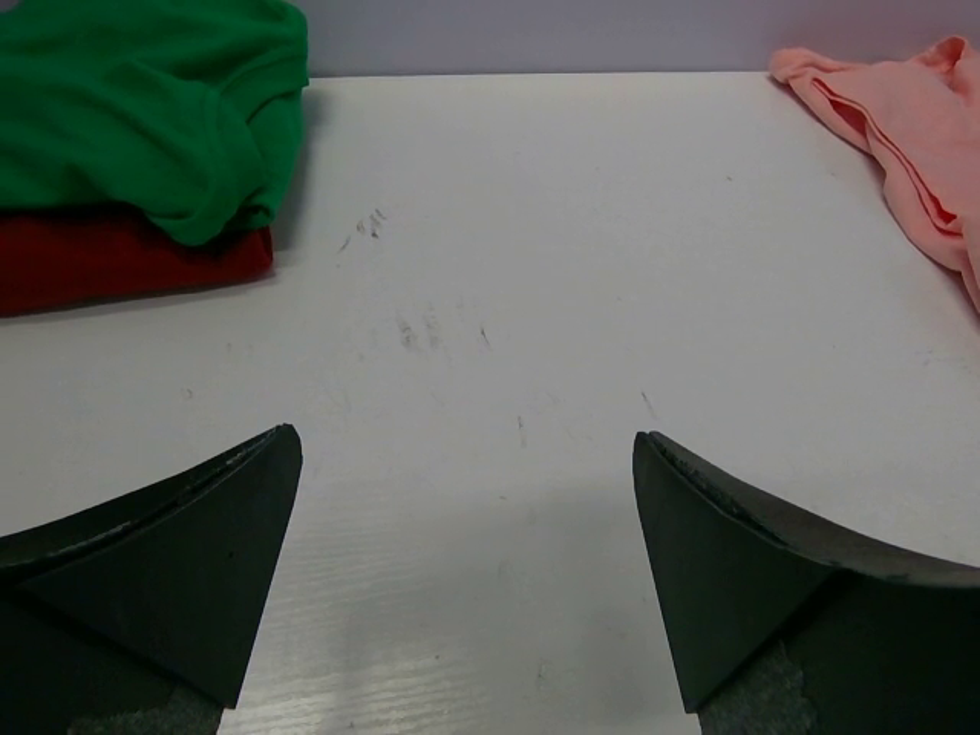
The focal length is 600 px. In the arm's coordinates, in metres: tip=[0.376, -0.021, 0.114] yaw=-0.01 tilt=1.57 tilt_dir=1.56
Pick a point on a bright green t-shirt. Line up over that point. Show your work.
Bright green t-shirt: pixel (158, 106)
Going straight down, the gripper lands at: (455, 587)
Error right in the picture ≈ -0.156 m
Error up in the picture ≈ 0.201 m
Picture right, in the arm's axes = (cos(yaw), sin(yaw)) = (cos(-0.01), sin(-0.01)) = (1.000, -0.010)
Picture up, in the arm's axes = (-sin(yaw), cos(yaw)) = (0.010, 1.000)
Move = error right · picture right + error up · picture up = -0.156 · (1.000, -0.010) + 0.201 · (0.010, 1.000) = (-0.154, 0.203) m
Goal = tip + move = (0.376, -0.021) + (-0.154, 0.203) = (0.222, 0.182) m
Length of the move = √((-0.154)² + 0.203²) = 0.255 m
Lined up already (within 0.02 m)? 0.255 ≥ 0.02, so no
